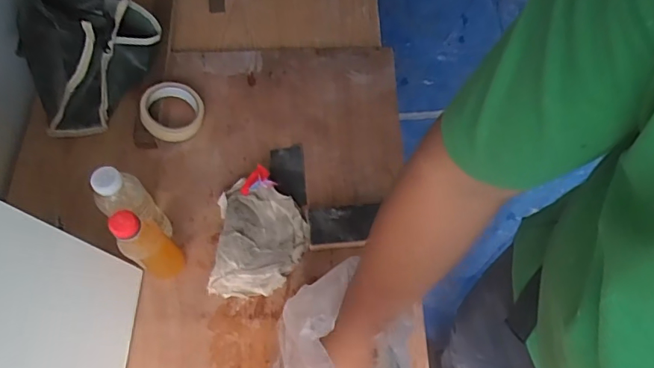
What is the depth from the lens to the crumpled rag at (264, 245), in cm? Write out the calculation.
Edge pixels: (244, 178), (244, 298)
Actual size across the view ~ 17.2 cm
Size in the image = 298 - 178 = 120 px
Focal length ~ 480 px
Depth = focal length * actual size / size in the image = 480 * 17.2 / 120 = 68.8 cm
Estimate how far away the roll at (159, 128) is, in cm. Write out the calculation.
Edge pixels: (139, 112), (204, 112)
Actual size across the view ~ 10.5 cm
Size in the image = 204 - 139 = 65 px
Depth = focal length * actual size / size in the image = 480 * 10.5 / 65 = 77.5 cm
